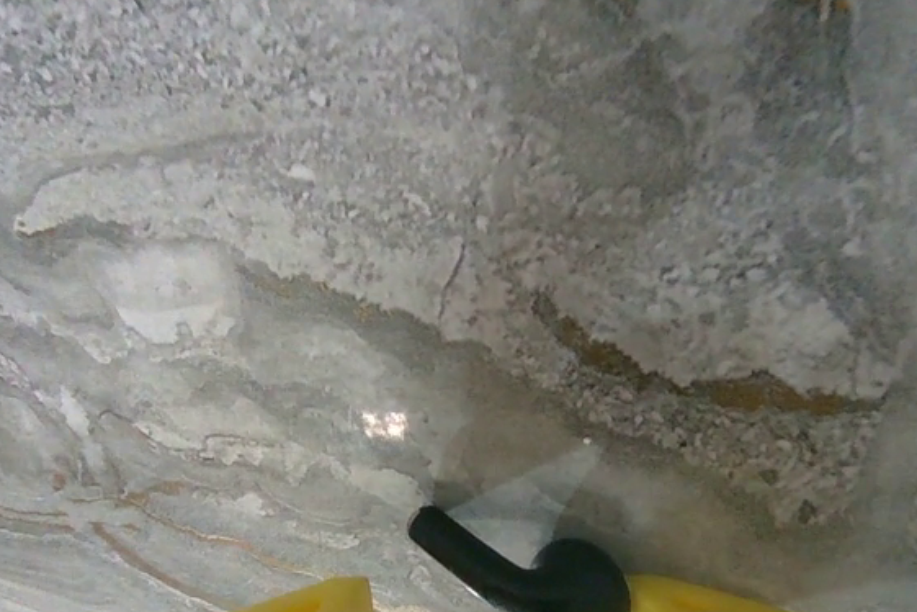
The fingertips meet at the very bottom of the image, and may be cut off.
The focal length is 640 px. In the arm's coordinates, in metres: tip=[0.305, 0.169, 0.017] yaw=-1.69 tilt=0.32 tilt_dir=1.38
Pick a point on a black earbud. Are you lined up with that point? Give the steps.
Black earbud: pixel (572, 598)
Spot straight below the gripper: (507, 578)
Error right in the image ≈ 0.012 m
Error up in the image ≈ 0.008 m (measured parallel to the ground, though from here the point appears below the landing spot)
Image right, in the arm's axes = (cos(yaw), sin(yaw)) = (cos(-1.69), sin(-1.69)) = (-0.119, -0.993)
Image up, in the arm's axes = (-sin(yaw), cos(yaw)) = (0.993, -0.119)
Move = error right * image right + error up * image up = 0.012 * (-0.119, -0.993) + 0.008 * (0.993, -0.119) = (0.007, -0.013) m
Goal = tip + move = (0.305, 0.169) + (0.007, -0.013) = (0.312, 0.156) m
Length of the move = sqrt(0.007^2 + (-0.013)^2) = 0.015 m
Lined up (within 0.02 m)? 0.015 < 0.02, so yes
